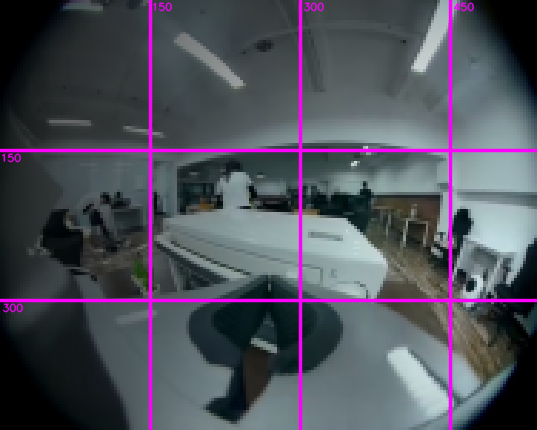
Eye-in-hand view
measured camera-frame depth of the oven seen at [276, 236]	0.169 metres
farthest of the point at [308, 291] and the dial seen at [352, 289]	the dial seen at [352, 289]
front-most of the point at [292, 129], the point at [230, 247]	the point at [230, 247]
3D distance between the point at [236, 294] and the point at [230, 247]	0.106 metres
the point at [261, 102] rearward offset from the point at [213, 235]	2.062 metres
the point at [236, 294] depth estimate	0.071 metres
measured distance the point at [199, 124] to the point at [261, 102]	2.168 metres
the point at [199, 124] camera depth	3.102 metres
